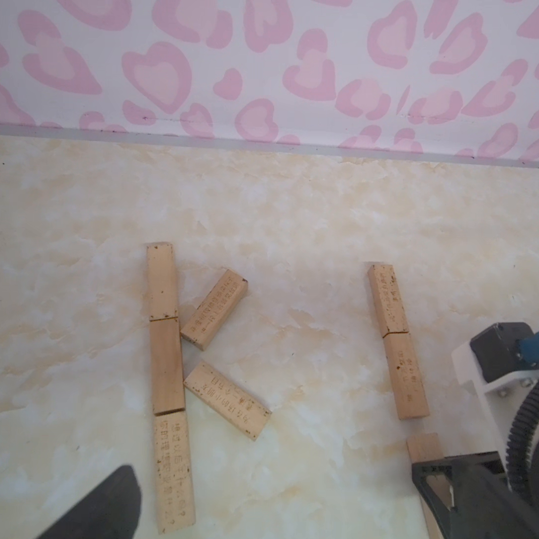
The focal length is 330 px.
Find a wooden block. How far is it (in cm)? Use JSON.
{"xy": [226, 398], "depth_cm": 27.7}
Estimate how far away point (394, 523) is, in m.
0.271
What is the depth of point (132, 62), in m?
0.369
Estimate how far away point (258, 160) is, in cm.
42.5
